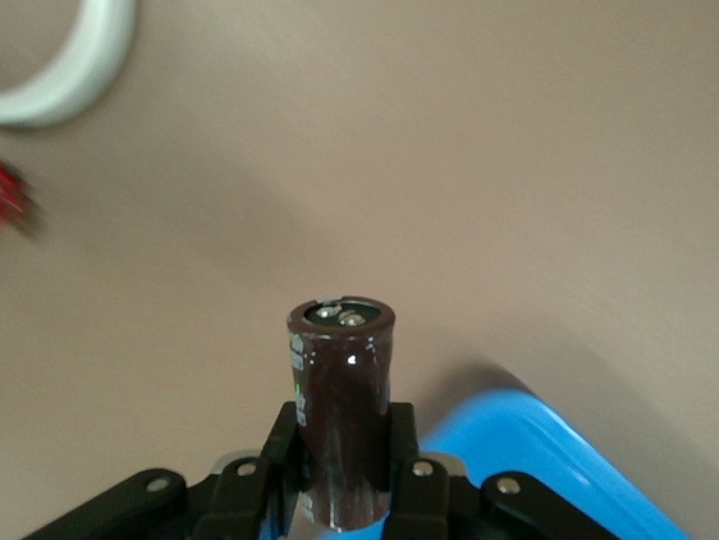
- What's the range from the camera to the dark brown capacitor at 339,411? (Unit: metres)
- about 0.13 metres
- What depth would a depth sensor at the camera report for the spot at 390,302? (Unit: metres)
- about 0.32 metres
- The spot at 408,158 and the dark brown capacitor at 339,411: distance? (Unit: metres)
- about 0.20 metres
